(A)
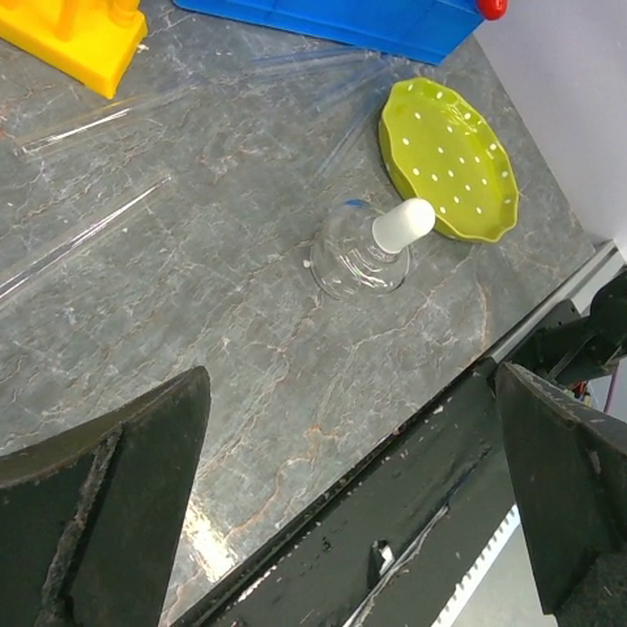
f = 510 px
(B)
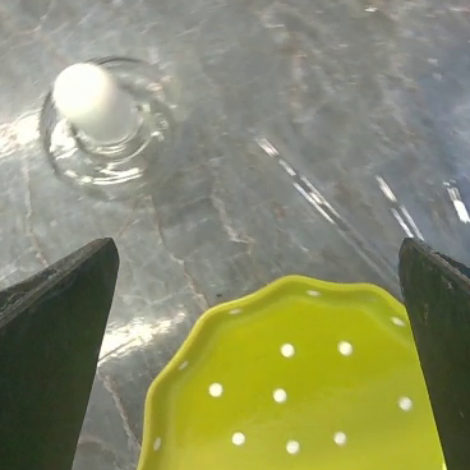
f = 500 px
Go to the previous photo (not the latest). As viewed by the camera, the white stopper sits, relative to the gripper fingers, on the right.
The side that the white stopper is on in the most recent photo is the left.
